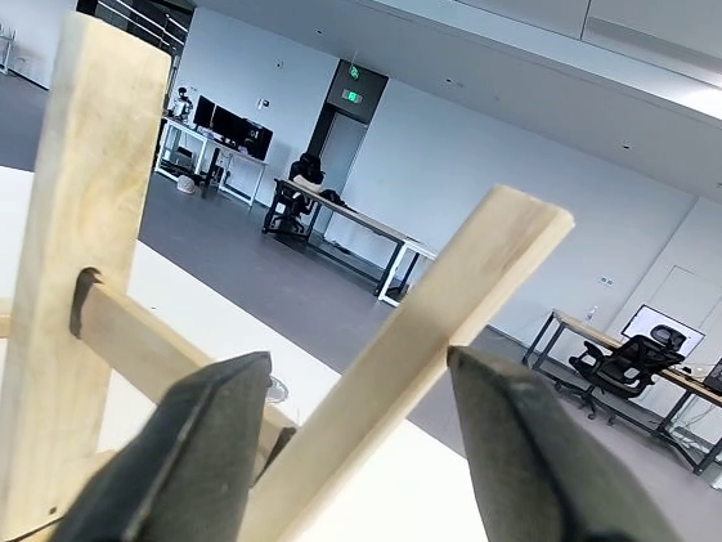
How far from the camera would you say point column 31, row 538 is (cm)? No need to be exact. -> 18 centimetres
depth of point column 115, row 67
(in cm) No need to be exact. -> 15 centimetres
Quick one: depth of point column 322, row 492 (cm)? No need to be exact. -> 11 centimetres
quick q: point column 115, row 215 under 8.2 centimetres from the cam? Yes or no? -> No
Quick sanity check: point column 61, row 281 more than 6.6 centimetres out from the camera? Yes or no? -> Yes
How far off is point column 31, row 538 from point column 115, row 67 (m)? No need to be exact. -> 0.22 metres
